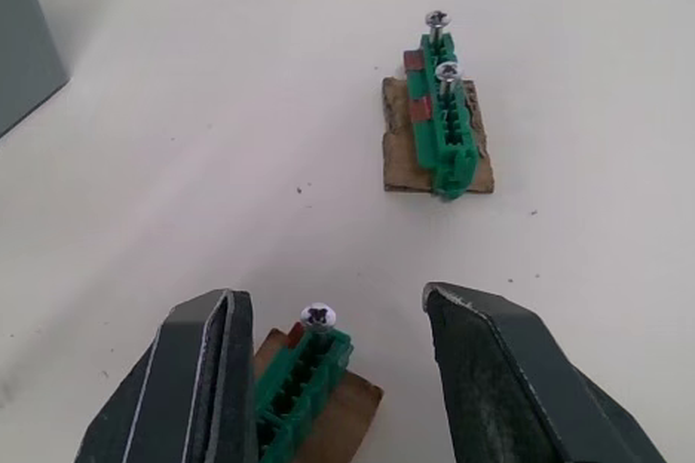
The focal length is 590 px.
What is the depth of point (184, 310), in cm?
9.2
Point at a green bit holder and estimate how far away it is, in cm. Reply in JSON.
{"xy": [447, 152], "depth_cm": 12.6}
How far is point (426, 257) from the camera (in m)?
0.12
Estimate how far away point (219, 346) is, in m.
0.08
